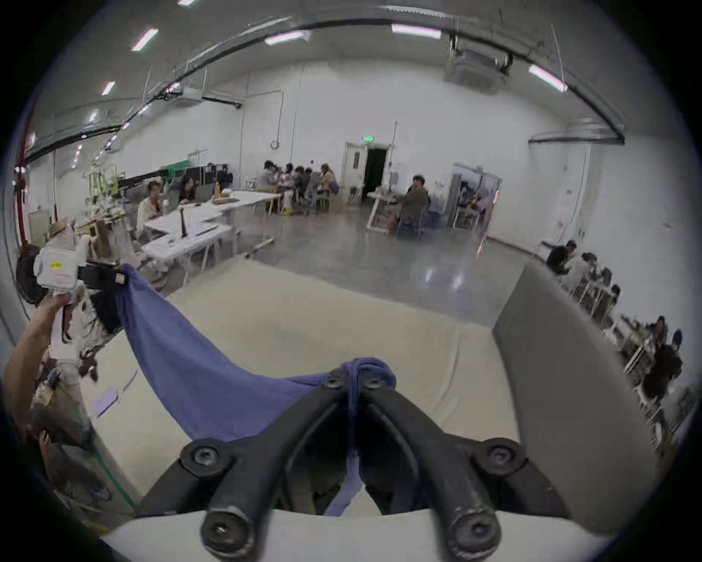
| pixel [379, 354] depth from viewpoint (m) | 0.93 |
| pixel [389, 172] depth from viewpoint (m) | 5.95 |
| pixel [285, 220] depth from viewpoint (m) | 4.48 |
| pixel [273, 184] depth from viewpoint (m) | 4.39 |
| pixel [238, 355] depth from viewpoint (m) | 0.78 |
